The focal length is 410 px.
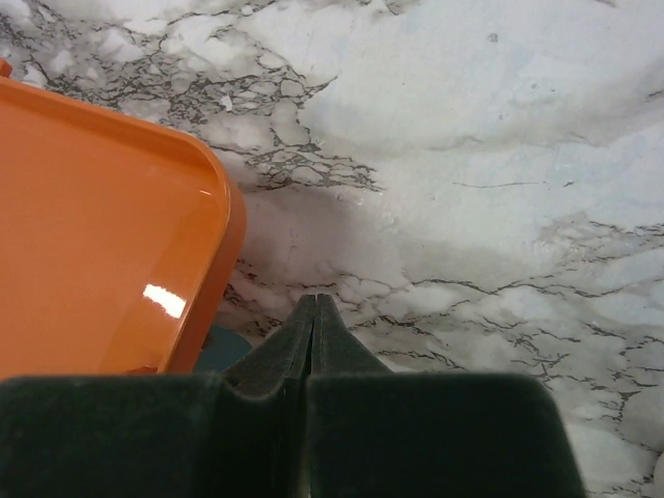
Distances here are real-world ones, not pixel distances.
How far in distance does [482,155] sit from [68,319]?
0.185 meters

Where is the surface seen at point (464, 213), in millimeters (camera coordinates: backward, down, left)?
(-182, -17, -58)

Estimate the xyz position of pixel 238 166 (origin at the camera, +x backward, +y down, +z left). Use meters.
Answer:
(-0.209, -0.044, 0.050)

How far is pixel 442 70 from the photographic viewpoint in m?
0.183

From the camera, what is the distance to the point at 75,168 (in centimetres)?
16.8

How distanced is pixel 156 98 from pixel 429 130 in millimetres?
148

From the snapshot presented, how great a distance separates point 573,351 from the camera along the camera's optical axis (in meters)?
0.172

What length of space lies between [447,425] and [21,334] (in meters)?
0.189

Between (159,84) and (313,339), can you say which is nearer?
(313,339)

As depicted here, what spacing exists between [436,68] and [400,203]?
63mm

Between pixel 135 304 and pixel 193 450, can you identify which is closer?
pixel 193 450

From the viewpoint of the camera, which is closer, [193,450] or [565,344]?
[193,450]

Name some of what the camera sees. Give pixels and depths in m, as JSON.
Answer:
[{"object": "lid", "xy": [93, 229], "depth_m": 0.161}]

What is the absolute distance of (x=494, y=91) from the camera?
0.583 ft

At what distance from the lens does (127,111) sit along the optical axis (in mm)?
226

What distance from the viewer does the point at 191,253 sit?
0.150 m

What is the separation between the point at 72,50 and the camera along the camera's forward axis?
0.234 metres

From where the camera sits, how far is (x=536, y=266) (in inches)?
6.89
